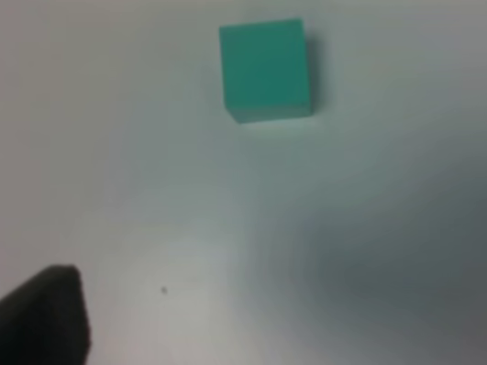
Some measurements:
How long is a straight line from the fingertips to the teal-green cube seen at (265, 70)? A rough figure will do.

I'd put it at 16 cm.

